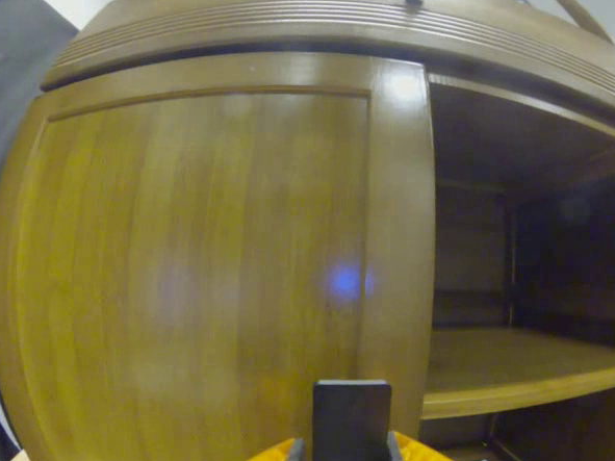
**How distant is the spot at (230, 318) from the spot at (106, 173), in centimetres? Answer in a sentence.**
The distance is about 12.3 centimeters.

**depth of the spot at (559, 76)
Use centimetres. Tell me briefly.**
Around 17.7 centimeters.

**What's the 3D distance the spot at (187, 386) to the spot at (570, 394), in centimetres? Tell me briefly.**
~25.1 centimeters

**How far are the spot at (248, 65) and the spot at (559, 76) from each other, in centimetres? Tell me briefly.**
22.8 centimeters

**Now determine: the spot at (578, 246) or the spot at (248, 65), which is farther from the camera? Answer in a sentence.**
The spot at (578, 246) is the farther one.

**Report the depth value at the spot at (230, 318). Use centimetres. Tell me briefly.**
About 15.7 centimeters.

